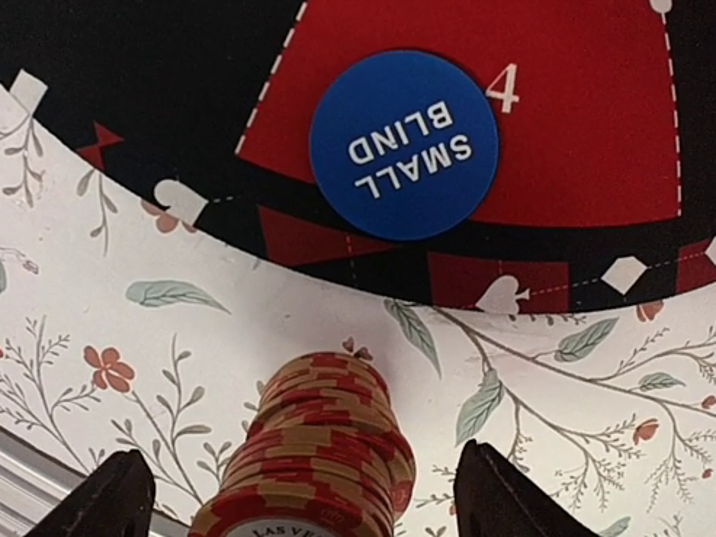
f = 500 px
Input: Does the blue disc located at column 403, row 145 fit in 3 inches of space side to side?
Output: Yep
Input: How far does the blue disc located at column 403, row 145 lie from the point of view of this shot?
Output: Approximately 121 millimetres.
